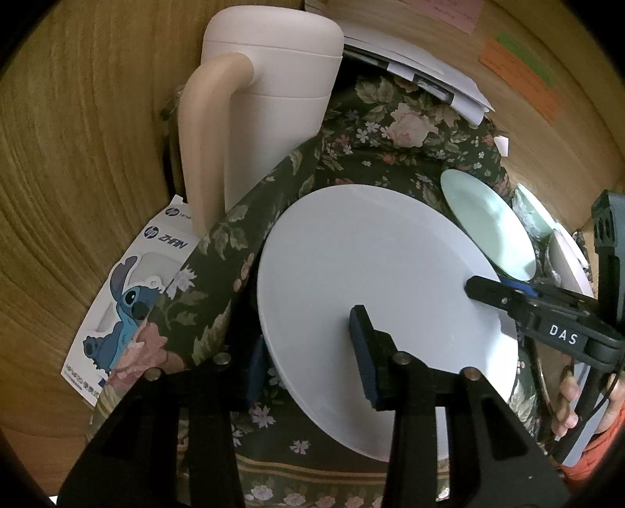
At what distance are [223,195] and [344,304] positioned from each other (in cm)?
8.8

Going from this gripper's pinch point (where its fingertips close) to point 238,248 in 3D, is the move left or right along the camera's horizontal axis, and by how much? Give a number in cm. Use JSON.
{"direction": "left", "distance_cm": 2.9}

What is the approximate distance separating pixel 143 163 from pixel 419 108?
0.854 ft

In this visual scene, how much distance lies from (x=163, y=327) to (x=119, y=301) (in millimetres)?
53

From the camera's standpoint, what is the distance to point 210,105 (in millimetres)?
67

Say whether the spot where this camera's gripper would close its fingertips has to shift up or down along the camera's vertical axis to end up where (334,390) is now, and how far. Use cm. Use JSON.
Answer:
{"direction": "down", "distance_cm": 2.7}

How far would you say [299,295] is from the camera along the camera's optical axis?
0.121 meters

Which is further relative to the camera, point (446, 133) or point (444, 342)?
point (446, 133)

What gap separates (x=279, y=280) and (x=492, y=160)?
1.128ft

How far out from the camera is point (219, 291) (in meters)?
0.087

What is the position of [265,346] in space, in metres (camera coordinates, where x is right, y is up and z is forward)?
(-0.019, -0.039, 0.092)

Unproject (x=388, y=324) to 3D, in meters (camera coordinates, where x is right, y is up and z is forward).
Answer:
(0.046, -0.044, 0.135)

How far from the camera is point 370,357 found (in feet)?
0.261

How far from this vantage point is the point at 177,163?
134 mm

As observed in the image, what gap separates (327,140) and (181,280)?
22.3cm

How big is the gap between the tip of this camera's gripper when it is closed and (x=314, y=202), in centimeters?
7.1

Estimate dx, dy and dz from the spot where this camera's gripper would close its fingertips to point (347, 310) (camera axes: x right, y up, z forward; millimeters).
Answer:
(20, 2, 2)

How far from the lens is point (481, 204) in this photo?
285 mm

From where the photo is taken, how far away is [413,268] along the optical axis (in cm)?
16.5

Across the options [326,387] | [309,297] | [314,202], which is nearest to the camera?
[326,387]

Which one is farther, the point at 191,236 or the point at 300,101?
the point at 191,236

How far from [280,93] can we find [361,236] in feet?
0.349

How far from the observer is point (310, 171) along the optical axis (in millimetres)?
146

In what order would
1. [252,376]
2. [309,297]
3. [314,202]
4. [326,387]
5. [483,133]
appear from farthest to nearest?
[483,133] > [314,202] > [309,297] > [326,387] > [252,376]

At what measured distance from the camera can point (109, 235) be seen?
9.4 centimetres

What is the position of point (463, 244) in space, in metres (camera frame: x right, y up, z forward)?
(0.133, 0.007, 0.181)
